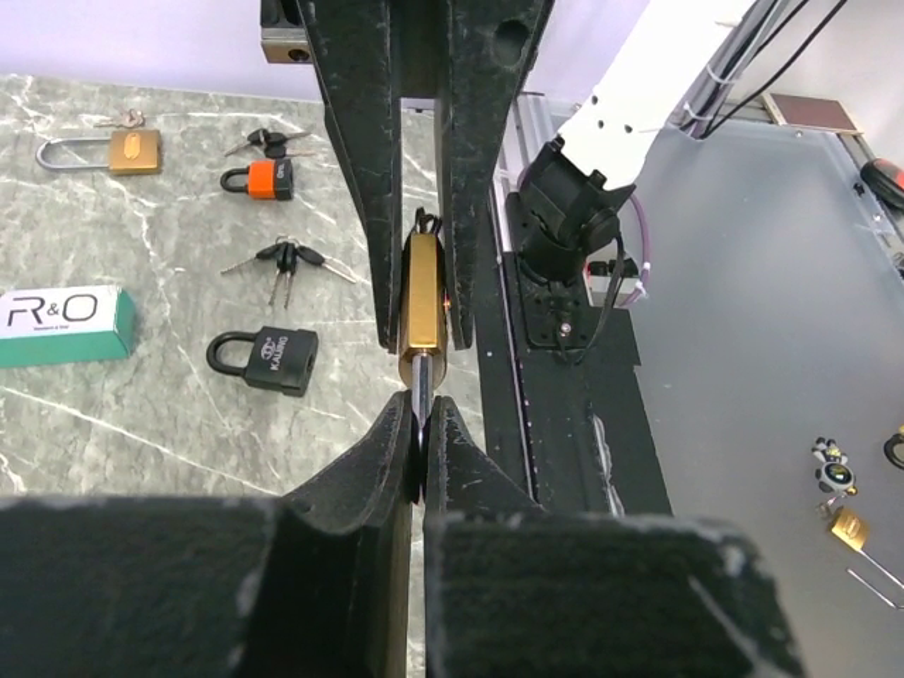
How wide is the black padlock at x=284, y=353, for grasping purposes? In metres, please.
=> Close to 0.052 metres.
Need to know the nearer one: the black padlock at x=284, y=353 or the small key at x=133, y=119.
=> The black padlock.
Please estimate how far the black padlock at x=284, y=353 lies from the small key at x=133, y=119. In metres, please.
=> Around 0.359 metres.
